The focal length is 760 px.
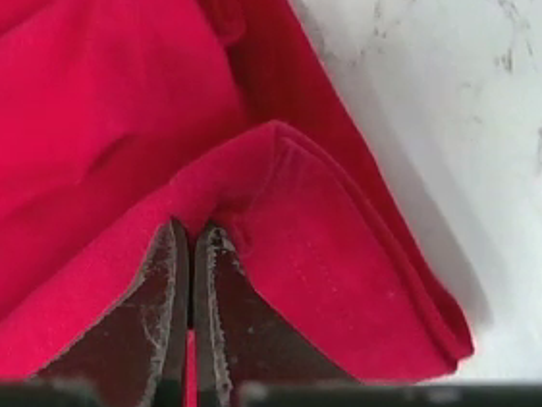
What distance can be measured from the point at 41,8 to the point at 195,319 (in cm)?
12.2

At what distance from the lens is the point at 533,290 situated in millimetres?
178

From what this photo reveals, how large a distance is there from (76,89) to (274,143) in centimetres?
6.1

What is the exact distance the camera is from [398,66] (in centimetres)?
17.6

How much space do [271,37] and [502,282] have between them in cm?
7.8

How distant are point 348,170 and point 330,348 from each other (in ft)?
0.138

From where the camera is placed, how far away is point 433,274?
184mm

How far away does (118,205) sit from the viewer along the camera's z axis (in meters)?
0.208

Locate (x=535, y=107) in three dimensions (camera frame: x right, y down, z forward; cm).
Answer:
(5.7, -2.1, 16.8)

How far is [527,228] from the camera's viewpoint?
0.574 ft

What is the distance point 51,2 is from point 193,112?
5.9 centimetres

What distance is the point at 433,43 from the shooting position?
0.565 feet

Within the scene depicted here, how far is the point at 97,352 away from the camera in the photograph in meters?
0.087

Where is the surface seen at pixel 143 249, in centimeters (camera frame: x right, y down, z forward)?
(-3.2, 1.1, 18.7)

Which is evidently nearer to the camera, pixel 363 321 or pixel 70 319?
pixel 363 321

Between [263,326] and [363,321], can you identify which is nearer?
[263,326]

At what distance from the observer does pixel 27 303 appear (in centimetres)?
21.8

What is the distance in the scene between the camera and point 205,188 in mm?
164

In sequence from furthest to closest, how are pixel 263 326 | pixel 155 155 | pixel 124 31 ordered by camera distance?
pixel 155 155 → pixel 124 31 → pixel 263 326

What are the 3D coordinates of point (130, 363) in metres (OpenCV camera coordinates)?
(-0.016, 0.018, 0.084)

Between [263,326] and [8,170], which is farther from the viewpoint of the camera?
[8,170]

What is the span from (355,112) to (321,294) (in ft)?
0.144

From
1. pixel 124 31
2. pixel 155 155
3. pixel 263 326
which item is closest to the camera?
pixel 263 326
